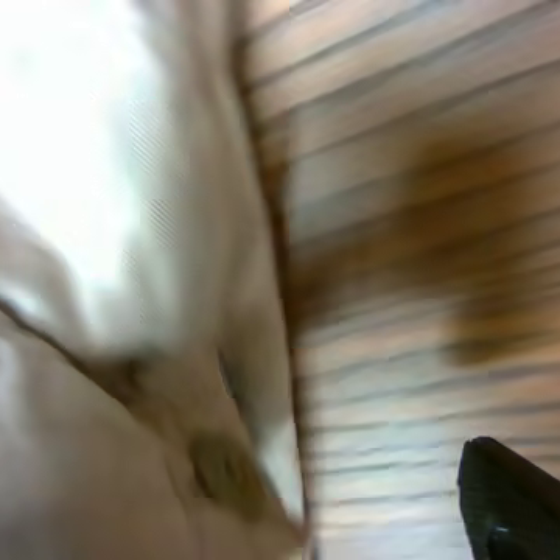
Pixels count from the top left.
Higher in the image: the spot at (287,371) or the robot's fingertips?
The spot at (287,371).
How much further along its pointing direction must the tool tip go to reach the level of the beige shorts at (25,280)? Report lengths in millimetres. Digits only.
38
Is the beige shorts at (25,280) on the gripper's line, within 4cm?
No.
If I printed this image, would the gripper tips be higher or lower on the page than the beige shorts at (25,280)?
Lower.
